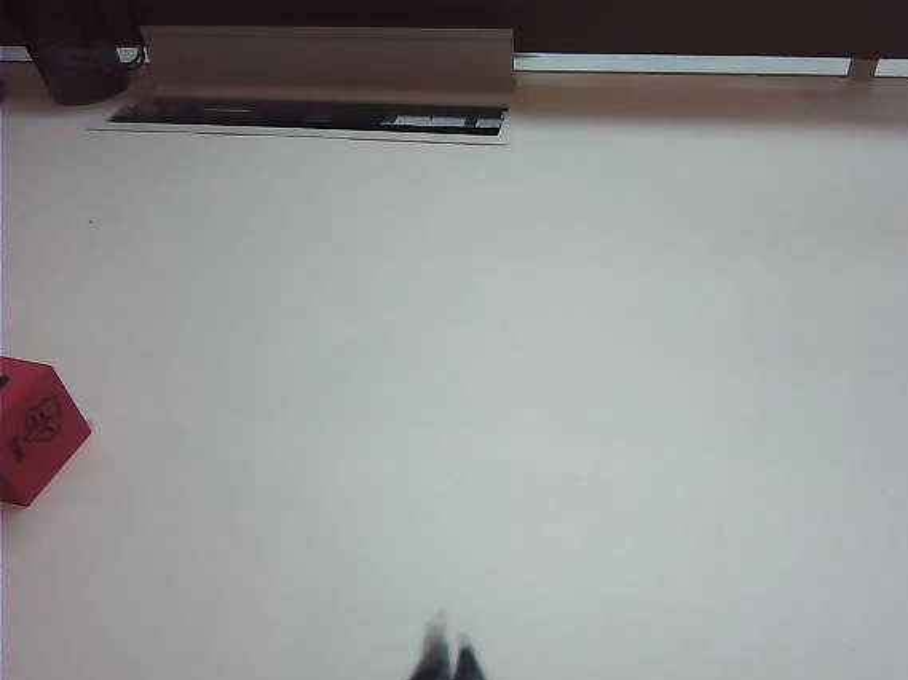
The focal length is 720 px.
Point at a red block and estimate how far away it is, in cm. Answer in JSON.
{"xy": [43, 426], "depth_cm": 35.9}
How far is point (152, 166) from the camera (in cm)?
61.7
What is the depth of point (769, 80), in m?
0.692
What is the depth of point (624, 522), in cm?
33.8
